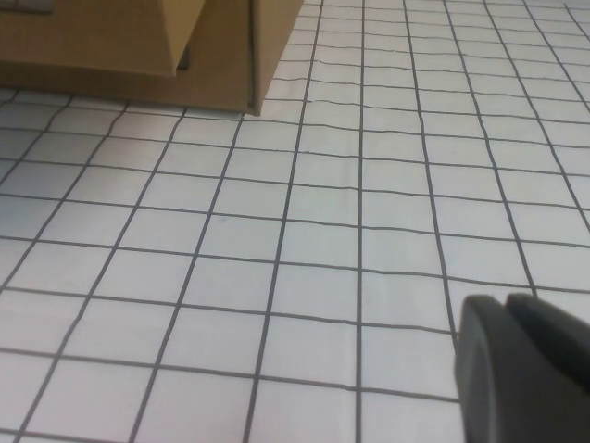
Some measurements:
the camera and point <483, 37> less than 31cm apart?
No

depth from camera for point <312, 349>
~27.7cm

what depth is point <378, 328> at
~28.9cm

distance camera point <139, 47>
~23.6cm

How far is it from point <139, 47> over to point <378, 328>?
~17.6cm

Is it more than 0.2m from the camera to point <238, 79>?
Yes

